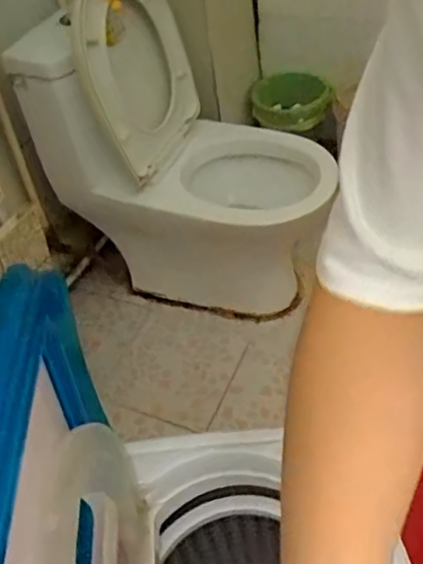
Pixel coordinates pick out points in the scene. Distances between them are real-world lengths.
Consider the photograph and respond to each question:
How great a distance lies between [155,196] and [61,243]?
35.3 cm

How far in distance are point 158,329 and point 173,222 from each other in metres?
0.268

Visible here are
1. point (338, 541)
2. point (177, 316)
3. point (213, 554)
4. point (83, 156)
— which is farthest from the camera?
point (177, 316)

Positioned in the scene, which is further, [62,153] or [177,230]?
[177,230]

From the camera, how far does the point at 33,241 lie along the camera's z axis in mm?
727

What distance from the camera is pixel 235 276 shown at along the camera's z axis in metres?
1.478

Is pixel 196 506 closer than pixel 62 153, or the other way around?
pixel 196 506

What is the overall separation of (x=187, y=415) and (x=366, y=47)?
4.635 feet

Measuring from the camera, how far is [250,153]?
1.362 metres

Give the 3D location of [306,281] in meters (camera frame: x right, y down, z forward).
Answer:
(0.250, -0.001, 1.463)

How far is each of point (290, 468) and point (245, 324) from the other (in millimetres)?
1158

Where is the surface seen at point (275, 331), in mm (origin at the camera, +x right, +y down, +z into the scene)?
(163, 125, 1418)

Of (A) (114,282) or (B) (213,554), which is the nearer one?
(B) (213,554)

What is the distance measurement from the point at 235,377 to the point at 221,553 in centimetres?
59.6

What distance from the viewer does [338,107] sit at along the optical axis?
1.774 metres

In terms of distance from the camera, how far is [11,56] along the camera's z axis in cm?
105.2

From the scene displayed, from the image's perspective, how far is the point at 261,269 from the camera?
1457 mm

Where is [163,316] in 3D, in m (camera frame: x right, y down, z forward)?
(-0.126, 0.091, 1.473)

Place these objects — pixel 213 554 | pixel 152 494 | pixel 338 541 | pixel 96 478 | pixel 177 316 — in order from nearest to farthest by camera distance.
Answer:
pixel 338 541, pixel 96 478, pixel 152 494, pixel 213 554, pixel 177 316

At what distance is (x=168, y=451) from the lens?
1.725ft

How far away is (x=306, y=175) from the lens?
4.466 ft

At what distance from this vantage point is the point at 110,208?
130.9 cm

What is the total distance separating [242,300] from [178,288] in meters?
0.179
